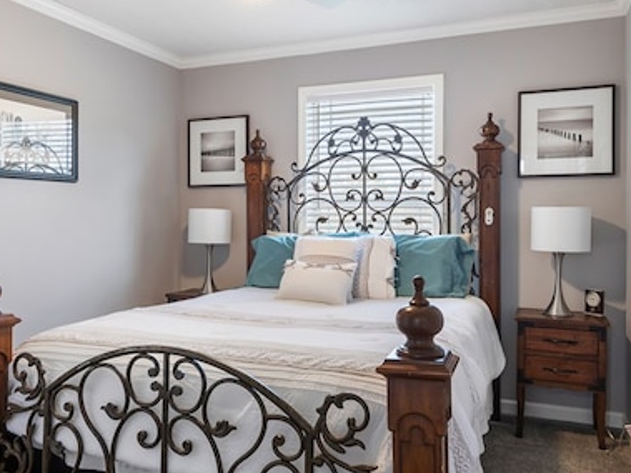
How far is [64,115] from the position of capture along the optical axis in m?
3.67

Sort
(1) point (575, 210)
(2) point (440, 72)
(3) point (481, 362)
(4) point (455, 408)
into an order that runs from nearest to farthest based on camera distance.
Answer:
(4) point (455, 408), (3) point (481, 362), (1) point (575, 210), (2) point (440, 72)

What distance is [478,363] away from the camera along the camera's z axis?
8.59ft

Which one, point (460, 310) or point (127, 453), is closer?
point (127, 453)

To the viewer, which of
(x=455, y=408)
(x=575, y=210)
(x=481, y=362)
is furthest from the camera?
(x=575, y=210)

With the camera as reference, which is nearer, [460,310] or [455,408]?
[455,408]

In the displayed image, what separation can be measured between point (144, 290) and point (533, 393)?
9.39ft

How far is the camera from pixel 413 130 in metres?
4.20

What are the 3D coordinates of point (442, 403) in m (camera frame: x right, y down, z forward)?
(0.34, 0.46, 1.63)

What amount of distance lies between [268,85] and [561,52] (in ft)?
6.89

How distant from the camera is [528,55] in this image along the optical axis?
3.87 m

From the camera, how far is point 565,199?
3801 mm

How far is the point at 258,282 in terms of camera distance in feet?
12.9

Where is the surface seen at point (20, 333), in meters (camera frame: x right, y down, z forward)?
(-1.74, 0.57, 3.43)

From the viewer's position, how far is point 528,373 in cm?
351

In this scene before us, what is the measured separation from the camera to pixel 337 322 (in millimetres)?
2694

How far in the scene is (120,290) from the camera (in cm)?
424

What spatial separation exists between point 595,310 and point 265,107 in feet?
8.91

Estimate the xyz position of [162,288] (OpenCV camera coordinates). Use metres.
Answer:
(-1.23, 0.42, 4.69)

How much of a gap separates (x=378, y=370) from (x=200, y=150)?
3.49m

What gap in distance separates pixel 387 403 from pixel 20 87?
2.87 metres

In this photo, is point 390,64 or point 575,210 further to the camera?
point 390,64

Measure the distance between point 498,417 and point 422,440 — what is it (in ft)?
7.95
